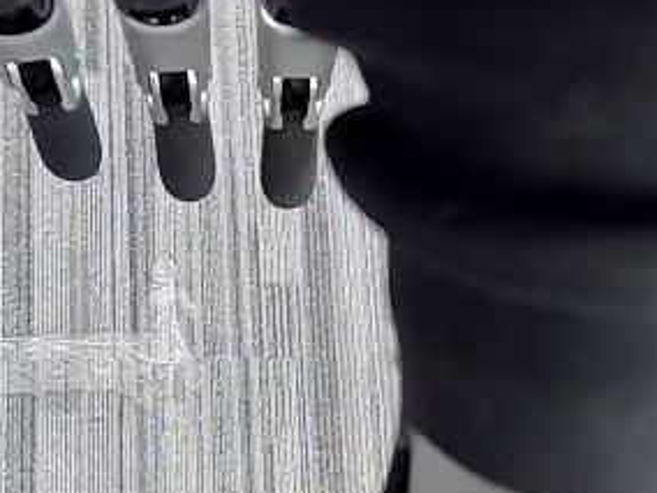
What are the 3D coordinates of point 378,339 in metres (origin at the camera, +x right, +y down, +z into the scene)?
(0.050, 0.095, 0.711)

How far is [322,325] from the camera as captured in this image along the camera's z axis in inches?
26.95

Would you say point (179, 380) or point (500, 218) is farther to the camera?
point (179, 380)

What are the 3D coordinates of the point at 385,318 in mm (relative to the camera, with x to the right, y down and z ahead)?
(58, 74, 721)

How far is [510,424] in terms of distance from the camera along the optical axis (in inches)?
2.42

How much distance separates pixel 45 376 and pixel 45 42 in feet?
1.570

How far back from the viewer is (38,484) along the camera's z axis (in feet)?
1.733

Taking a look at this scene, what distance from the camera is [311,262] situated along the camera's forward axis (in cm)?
69.4

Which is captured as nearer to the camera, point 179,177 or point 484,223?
point 484,223

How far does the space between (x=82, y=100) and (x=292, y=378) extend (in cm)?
51.3

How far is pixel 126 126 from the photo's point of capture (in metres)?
0.638

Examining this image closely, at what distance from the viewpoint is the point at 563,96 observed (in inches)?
1.89

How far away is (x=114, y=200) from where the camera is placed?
615 millimetres

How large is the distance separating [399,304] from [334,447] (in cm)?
62.3

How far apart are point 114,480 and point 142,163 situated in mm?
280

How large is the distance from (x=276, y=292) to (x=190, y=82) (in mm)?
515

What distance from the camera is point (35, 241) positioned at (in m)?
0.574

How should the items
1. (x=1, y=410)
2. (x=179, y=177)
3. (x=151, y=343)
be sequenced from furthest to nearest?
(x=151, y=343), (x=1, y=410), (x=179, y=177)

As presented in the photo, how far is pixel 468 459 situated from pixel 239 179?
0.626m

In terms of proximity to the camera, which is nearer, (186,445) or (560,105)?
(560,105)

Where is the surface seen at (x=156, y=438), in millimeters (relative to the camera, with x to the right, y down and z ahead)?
(-147, 164, 580)

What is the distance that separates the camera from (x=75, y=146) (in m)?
0.189

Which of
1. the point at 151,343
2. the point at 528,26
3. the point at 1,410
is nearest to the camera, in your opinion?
the point at 528,26
